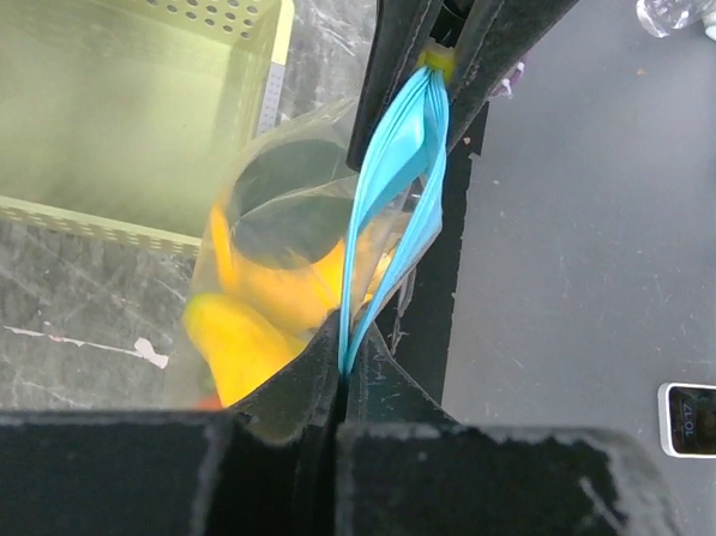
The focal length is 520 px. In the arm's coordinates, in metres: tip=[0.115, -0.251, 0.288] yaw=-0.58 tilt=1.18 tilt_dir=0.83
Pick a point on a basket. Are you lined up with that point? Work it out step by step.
Basket: at (74, 88)
Going straight down, the gripper lands at: (236, 370)
Error right in the picture ≈ -0.139 m
Error up in the picture ≈ 0.207 m
Picture right, in the arm's axes = (cos(yaw), sin(yaw)) = (cos(-0.58), sin(-0.58)) = (0.836, -0.548)
Picture up, in the arm's axes = (-sin(yaw), cos(yaw)) = (0.548, 0.836)
Move = error right × picture right + error up × picture up = -0.139 × (0.836, -0.548) + 0.207 × (0.548, 0.836) = (-0.003, 0.249) m
Goal = tip + move = (0.115, -0.251) + (-0.003, 0.249) = (0.112, -0.002) m
Length of the move = √((-0.003)² + 0.249²) = 0.249 m
Lined up (within 0.02 m)? 0.249 ≥ 0.02, so no
